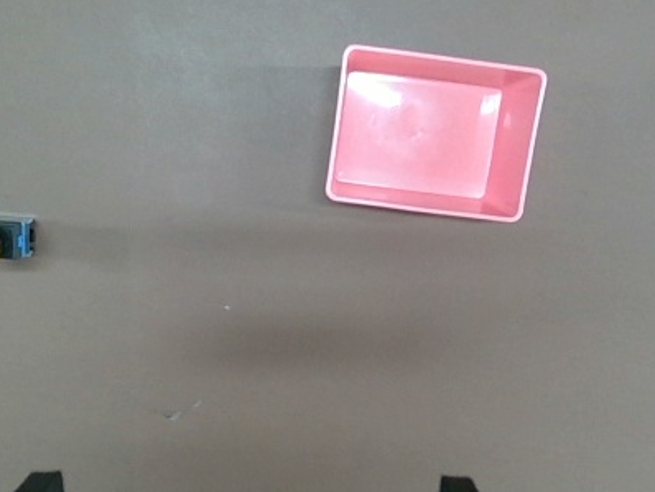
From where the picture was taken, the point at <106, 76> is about 50.4 cm away.
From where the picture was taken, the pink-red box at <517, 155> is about 48.7 cm away.
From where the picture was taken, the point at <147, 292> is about 53.4 cm away.
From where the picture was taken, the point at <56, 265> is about 52.5 cm away.
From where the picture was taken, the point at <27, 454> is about 55.1 cm away.
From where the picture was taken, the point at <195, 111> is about 51.2 cm away.
